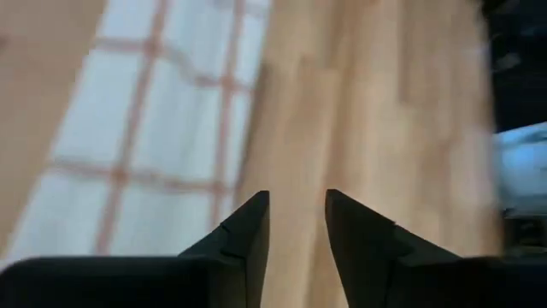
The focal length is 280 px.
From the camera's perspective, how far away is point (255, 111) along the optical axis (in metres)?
0.21

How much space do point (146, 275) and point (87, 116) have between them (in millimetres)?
133

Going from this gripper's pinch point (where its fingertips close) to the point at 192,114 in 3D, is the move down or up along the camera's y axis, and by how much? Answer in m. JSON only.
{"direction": "up", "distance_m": 0.048}

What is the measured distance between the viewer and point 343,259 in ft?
0.29

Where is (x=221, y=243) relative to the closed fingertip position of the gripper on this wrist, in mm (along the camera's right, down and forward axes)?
(-23, 1, -46)

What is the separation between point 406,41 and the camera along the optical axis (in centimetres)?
35.7

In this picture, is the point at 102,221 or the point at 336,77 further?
the point at 336,77

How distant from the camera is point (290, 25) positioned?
0.25 m

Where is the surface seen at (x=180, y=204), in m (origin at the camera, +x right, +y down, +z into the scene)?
(-0.058, 0.028, 0.168)

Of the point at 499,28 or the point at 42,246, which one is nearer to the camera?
the point at 42,246

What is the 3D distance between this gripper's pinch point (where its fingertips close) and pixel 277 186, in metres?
0.10

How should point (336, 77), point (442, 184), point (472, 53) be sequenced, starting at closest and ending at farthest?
1. point (336, 77)
2. point (442, 184)
3. point (472, 53)

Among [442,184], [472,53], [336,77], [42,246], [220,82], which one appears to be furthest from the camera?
[472,53]

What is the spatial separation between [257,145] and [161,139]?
0.242 ft

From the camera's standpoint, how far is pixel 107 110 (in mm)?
142

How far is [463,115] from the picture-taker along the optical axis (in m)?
0.40

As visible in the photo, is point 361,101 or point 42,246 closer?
point 42,246

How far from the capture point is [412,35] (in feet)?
1.21

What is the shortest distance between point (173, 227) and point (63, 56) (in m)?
0.11

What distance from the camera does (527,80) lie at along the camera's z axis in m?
0.65

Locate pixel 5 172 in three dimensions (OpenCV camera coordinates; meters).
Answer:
(-0.126, 0.007, 0.128)

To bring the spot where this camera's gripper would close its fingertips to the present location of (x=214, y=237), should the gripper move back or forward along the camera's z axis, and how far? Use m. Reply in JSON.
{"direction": "back", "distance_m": 0.043}

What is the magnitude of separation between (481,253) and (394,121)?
0.22 metres

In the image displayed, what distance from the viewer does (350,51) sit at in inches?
11.41

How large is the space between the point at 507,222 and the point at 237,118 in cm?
41.8

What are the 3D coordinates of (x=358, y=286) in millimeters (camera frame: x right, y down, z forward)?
(23, 36, 76)

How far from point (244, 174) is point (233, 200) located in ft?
0.07
